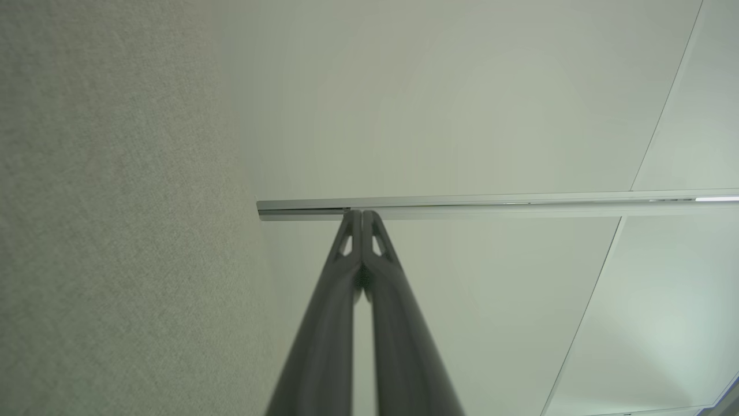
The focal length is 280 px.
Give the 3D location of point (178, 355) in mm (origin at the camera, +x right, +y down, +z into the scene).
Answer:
(-156, 128, 222)

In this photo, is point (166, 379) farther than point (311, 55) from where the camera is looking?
No

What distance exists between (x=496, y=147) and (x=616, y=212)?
407 millimetres

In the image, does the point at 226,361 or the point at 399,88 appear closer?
the point at 226,361

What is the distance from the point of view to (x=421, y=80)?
25.02 inches

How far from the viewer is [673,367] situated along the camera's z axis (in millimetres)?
1073

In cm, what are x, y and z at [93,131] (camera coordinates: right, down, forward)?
(-16.3, -3.9, 16.0)

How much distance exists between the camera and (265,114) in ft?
2.153

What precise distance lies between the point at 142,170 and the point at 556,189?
857 millimetres

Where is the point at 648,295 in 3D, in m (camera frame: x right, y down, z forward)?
(0.916, 0.326, 0.901)

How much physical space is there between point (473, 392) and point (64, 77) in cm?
142.5

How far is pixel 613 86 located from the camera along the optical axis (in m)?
0.640

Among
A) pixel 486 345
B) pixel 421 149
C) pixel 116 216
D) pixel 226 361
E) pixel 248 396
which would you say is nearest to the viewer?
pixel 116 216

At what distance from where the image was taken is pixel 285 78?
2.050 ft

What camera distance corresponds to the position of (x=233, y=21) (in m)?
0.574

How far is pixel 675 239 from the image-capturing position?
2.646 feet

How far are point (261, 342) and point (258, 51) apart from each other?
562 mm

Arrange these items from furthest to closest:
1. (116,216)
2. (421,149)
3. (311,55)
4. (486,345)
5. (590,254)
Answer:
(486,345), (590,254), (421,149), (311,55), (116,216)

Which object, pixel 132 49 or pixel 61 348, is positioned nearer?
pixel 61 348

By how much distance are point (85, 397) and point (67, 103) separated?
0.163 meters

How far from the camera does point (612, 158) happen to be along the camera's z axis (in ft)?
2.335

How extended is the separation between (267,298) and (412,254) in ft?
1.615

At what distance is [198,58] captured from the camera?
28.7cm
